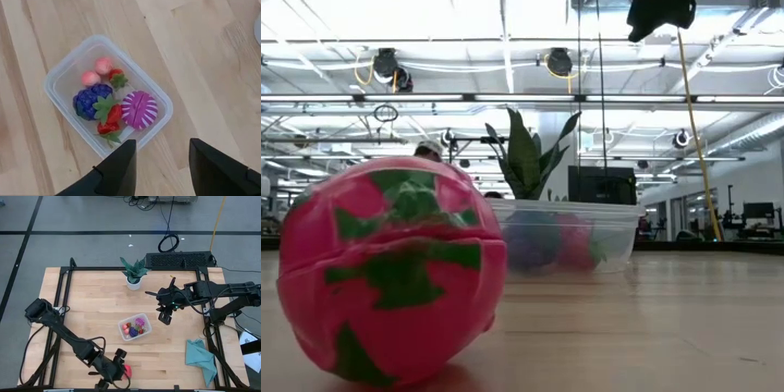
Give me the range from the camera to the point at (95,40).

351 mm

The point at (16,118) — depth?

391 mm

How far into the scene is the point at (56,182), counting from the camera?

355 mm

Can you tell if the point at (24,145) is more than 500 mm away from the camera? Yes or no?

no

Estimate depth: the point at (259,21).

357 mm

